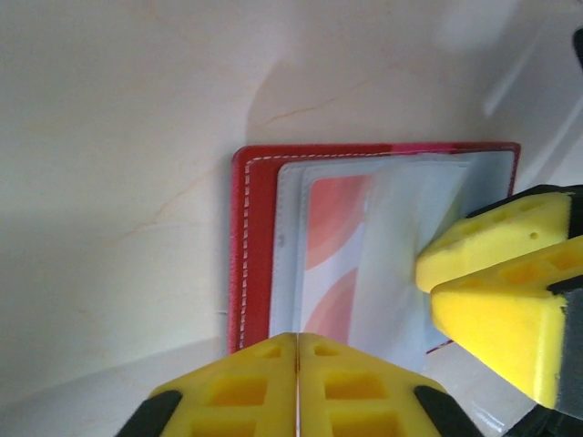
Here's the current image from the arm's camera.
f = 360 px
What's the distance to the spot at pixel column 92, row 413 from the camera position?
9.1 centimeters.
How far into the scene is the spot at pixel column 547, row 230, counting from the camera?
13.9 centimeters.
Am I right that the spot at pixel column 168, row 258 is closer to the camera than the spot at pixel column 328, row 271, or not?
Yes.
What depth would a depth sensor at the camera report for the spot at pixel column 5, row 177?
6.7 centimeters.
